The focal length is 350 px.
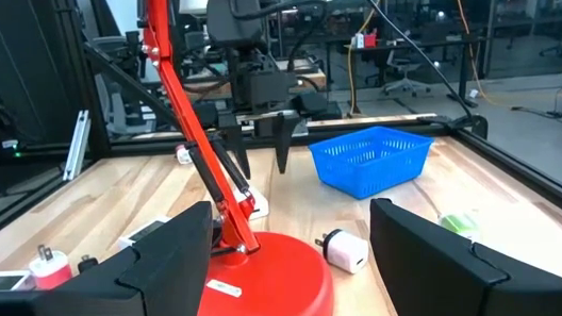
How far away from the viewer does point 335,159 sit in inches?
19.55

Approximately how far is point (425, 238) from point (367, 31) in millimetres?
3963

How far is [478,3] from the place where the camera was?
370.9cm

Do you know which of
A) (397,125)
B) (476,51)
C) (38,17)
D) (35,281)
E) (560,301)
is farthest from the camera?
(476,51)

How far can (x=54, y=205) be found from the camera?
20.71 inches

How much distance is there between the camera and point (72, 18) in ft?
2.094

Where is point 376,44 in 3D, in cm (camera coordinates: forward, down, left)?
(369.6, -118.0, -98.2)

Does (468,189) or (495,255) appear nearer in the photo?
(495,255)

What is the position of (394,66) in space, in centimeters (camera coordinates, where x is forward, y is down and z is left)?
(426.3, -109.2, -134.7)

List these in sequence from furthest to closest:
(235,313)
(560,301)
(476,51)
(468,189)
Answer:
1. (476,51)
2. (468,189)
3. (235,313)
4. (560,301)

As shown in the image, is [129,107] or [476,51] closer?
[129,107]

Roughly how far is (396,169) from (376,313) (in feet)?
0.795

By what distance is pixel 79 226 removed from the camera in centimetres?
46.3

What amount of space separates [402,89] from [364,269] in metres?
4.434

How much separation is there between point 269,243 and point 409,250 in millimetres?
286

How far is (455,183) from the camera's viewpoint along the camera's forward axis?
1.687 ft

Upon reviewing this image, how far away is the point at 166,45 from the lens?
0.355 m

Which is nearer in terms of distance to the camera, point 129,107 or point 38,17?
point 129,107

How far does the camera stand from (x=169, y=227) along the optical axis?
0.277 feet

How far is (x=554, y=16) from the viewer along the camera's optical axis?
145.66 inches

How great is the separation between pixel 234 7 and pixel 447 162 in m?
0.423

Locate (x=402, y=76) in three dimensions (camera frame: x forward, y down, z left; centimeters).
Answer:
(432.6, -99.2, -147.0)

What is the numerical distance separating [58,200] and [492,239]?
0.607 metres
